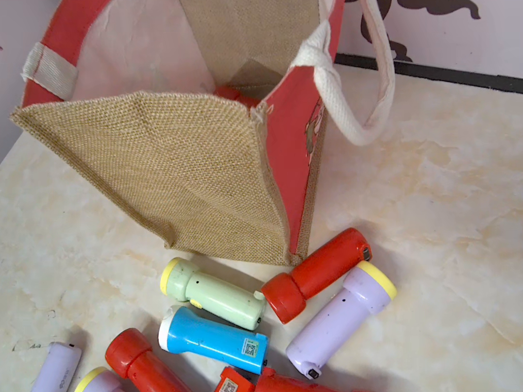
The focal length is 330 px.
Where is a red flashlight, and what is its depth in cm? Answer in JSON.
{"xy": [286, 290], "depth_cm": 33.8}
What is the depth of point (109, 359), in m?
0.365
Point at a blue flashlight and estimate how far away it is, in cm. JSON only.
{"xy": [189, 333], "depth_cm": 35.2}
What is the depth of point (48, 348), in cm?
43.3
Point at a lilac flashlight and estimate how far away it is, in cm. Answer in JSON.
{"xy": [367, 292], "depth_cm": 31.7}
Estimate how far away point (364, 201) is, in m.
0.392
